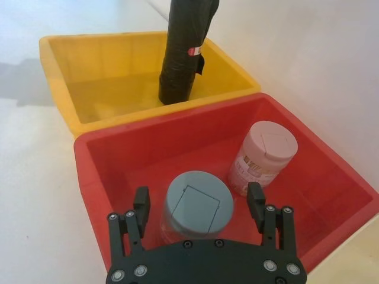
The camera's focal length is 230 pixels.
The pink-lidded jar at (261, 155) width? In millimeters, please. 46 mm.
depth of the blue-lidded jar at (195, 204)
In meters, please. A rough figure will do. 0.16 m.
